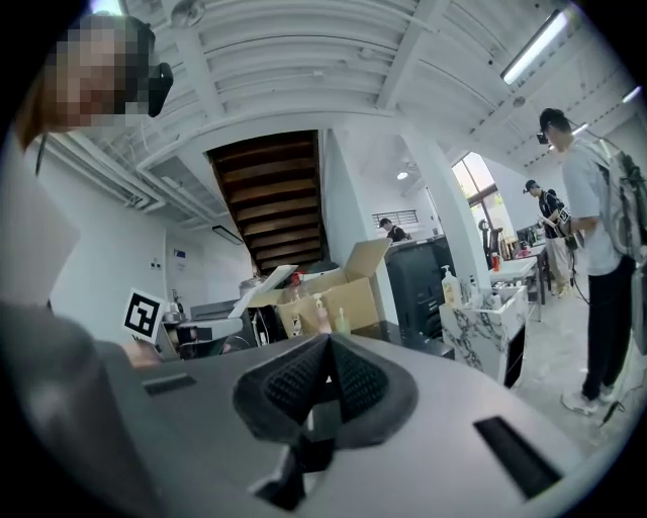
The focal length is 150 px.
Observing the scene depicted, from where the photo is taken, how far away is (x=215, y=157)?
4.430ft

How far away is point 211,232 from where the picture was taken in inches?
112.36

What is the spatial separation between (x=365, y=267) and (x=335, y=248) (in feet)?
4.610

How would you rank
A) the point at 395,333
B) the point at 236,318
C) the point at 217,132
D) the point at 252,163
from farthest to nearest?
the point at 252,163, the point at 217,132, the point at 395,333, the point at 236,318

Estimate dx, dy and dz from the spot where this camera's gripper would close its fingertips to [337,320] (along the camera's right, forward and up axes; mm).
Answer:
(52, 659, -276)

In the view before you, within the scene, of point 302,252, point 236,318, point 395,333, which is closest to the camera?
point 236,318

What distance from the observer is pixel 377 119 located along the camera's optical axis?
1273 millimetres

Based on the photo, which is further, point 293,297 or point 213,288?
point 213,288

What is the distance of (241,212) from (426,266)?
2.381 metres

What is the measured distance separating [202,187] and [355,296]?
2716 millimetres

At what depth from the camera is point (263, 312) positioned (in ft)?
3.506

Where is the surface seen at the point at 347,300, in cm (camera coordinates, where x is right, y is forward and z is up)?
(10.2, 81.1, -23.7)

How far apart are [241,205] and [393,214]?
553.0 cm

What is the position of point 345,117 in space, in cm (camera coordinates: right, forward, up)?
(16.9, 122.4, 141.5)

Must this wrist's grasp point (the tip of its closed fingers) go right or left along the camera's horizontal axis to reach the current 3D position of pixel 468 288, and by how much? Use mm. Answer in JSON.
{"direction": "right", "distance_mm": 1055}

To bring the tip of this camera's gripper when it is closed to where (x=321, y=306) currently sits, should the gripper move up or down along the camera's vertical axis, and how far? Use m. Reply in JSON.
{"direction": "down", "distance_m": 0.193}

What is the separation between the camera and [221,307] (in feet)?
3.125

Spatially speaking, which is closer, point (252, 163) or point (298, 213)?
point (252, 163)

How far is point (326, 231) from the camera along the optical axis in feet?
9.264

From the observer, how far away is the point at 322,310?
742 millimetres

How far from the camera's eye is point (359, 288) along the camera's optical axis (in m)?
0.822

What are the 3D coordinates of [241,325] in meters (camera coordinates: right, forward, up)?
(-0.147, 0.224, -0.114)

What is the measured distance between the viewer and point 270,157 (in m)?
1.570

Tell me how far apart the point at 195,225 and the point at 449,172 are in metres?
3.984

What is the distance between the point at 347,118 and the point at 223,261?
3747mm

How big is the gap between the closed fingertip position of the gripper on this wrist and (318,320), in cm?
68.5

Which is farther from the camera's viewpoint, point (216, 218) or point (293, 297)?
point (216, 218)
